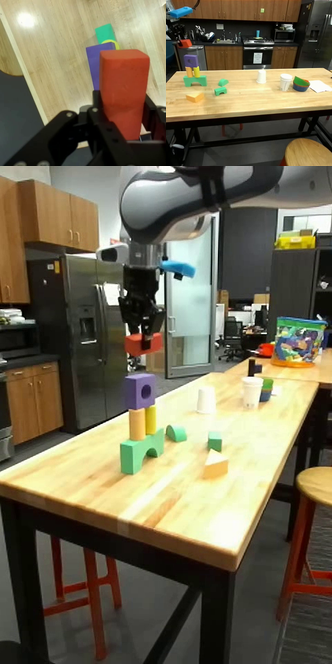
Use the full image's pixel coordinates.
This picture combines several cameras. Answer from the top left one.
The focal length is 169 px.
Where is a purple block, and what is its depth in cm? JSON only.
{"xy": [92, 62], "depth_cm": 24.0}
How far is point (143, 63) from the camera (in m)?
0.127
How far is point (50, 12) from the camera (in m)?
0.469
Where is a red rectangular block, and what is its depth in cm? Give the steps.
Position in the image: (123, 78)
Edge pixels: (101, 94), (145, 95)
Span in the image = √((145 - 101)² + (95 - 94)²) = 44 px
Actual span ≈ 3.6 cm
Distance = focal length × actual span / span in the image = 169 × 3.6 / 44 = 13.8 cm
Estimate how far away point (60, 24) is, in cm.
47.0
